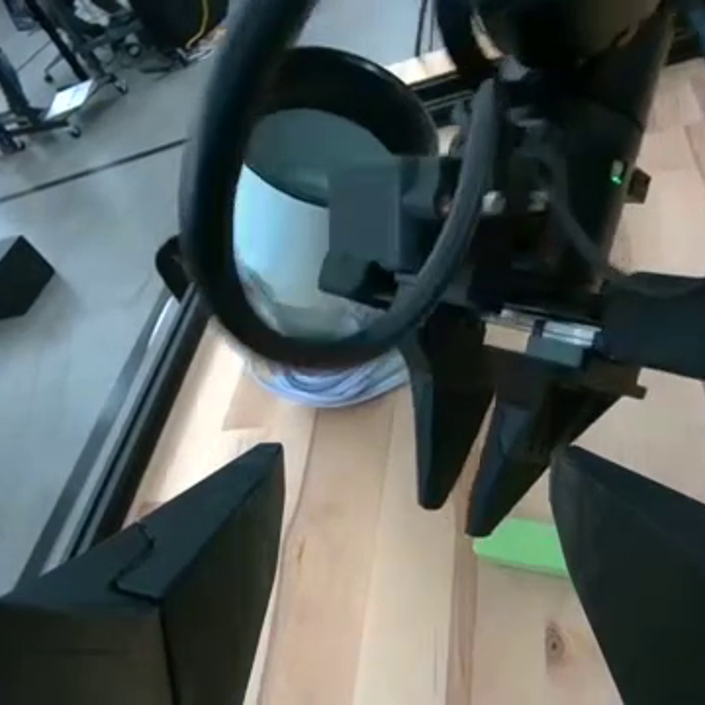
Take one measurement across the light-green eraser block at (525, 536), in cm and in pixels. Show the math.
Real size ≈ 2.5 cm
Opposite edges: (519, 568), (529, 519)
Size in pixels = √((529 − 519)² + (568 − 519)²) = 50 px
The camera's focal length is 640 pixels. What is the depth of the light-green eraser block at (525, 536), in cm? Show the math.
Distance from the camera = focal length × real size ÷ size in pixels = 640 × 2.5 ÷ 50 = 32.0 cm
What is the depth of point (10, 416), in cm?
220.0
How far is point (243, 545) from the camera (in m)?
0.082
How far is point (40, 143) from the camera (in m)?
3.961
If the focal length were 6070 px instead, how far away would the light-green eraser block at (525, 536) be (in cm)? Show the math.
Distance from the camera = focal length × real size ÷ size in pixels = 6070 × 2.5 ÷ 50 = 303.5 cm
